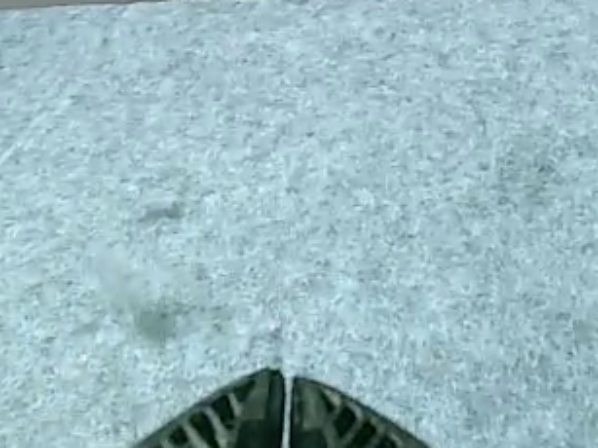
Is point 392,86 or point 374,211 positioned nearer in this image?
point 374,211

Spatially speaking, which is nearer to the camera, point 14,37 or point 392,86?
point 392,86

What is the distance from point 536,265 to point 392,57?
130mm

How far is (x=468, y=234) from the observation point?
0.276 m

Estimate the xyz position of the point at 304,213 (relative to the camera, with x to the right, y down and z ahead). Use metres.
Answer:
(0.002, -0.004, 0.299)

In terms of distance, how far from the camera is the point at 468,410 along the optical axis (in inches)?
9.06

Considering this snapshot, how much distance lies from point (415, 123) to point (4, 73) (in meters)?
0.194

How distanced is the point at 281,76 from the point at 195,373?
0.147 metres

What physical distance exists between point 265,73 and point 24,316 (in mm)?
141

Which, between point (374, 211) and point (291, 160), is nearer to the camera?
point (374, 211)

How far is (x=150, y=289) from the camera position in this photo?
0.941 ft

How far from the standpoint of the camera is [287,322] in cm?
26.6

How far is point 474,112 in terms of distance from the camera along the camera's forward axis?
12.66 inches

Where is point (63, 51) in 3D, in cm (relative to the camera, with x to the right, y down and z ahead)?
(-10.7, -7.8, 40.6)

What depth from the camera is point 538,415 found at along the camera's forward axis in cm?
22.4

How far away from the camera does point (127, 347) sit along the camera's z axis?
0.270 metres

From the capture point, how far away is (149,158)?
13.24 inches

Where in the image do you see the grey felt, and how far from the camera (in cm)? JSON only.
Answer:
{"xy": [485, 244], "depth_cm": 27.2}
